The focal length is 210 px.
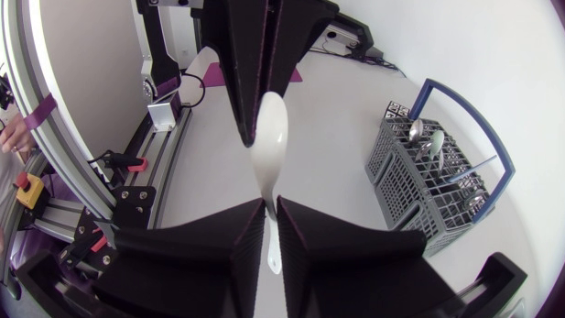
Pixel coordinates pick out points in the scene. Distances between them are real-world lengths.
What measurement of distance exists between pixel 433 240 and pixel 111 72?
200.2 cm

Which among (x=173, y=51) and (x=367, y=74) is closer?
(x=367, y=74)

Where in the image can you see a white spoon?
(269, 138)

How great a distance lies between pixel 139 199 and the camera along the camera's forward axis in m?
0.270

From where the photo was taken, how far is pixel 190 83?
65.4 centimetres

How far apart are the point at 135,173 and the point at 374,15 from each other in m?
1.324

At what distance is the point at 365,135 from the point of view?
47.8 cm

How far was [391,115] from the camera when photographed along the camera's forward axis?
18.14 inches

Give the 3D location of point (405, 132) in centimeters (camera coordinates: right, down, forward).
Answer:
(20.1, -4.1, 29.7)

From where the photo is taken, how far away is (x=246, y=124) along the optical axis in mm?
84

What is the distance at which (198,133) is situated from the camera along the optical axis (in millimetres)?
460

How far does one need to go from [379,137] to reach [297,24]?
0.293 metres

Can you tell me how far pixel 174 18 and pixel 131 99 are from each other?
1.333 metres

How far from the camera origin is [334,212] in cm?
33.0

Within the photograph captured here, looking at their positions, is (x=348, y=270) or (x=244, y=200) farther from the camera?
(x=244, y=200)

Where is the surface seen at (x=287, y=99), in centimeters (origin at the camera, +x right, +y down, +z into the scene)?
(1.6, -17.0, 57.8)

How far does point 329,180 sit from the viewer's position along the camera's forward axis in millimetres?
377

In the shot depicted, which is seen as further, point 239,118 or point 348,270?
point 239,118
